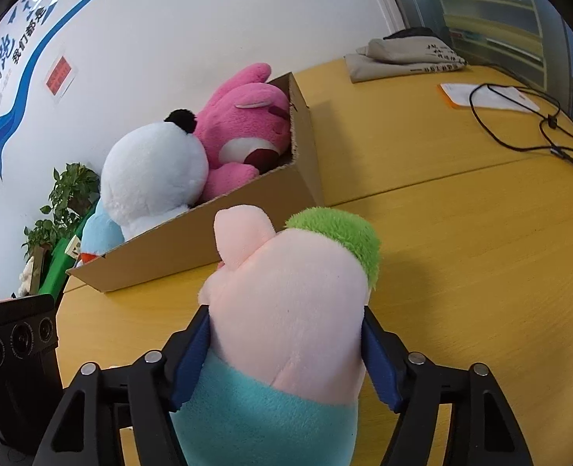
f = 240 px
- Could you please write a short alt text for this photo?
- A robot gripper holds a soft toy above a table, with more soft toys in a box behind it.
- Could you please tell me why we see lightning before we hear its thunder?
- Light travels through air much faster than sound does.
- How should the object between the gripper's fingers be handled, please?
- Gently, with a light squeeze
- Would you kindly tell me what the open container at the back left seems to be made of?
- It seems to be made of brown cardboard.
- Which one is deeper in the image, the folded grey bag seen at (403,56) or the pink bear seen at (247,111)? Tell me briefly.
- The folded grey bag.
